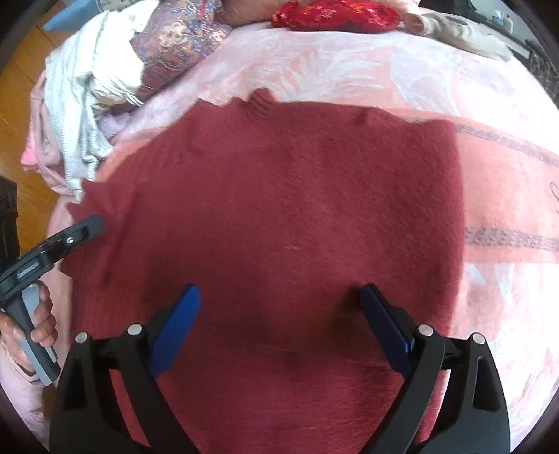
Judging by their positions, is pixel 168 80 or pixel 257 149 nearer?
pixel 257 149

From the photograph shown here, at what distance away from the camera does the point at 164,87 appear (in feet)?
1.20

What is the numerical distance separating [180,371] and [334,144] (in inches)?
8.63

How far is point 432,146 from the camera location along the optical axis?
118 mm

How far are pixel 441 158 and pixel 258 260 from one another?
0.489 feet

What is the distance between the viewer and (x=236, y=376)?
0.401 ft

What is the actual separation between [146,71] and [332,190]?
1.372ft

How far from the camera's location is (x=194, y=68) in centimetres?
36.0

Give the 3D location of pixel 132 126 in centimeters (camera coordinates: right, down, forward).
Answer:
(-31.8, -22.2, 34.2)

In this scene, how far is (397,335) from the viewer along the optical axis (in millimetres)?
69

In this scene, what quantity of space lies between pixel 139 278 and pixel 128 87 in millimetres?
335

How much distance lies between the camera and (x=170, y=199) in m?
0.19

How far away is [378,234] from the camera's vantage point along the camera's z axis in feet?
0.40

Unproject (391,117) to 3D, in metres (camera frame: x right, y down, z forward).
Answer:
(0.092, -0.093, 0.143)

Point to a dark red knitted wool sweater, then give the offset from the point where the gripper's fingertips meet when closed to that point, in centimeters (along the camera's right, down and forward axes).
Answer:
(279,217), offset (-0.2, -4.6, 1.9)

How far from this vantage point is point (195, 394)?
124 millimetres

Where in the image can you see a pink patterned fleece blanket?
(506, 195)

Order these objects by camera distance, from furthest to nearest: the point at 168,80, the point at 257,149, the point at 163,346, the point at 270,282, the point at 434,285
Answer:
the point at 168,80
the point at 257,149
the point at 270,282
the point at 434,285
the point at 163,346

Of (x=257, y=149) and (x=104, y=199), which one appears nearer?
(x=257, y=149)

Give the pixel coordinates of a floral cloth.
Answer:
[174,38]
